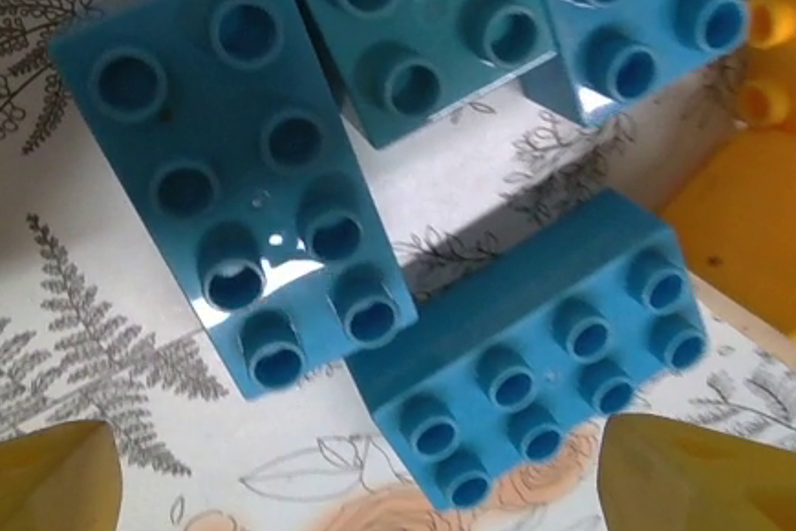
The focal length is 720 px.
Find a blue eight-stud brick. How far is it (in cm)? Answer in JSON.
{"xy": [542, 352], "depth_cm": 12.8}
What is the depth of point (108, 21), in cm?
8.8
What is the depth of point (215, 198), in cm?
9.6
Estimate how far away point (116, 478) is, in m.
0.095
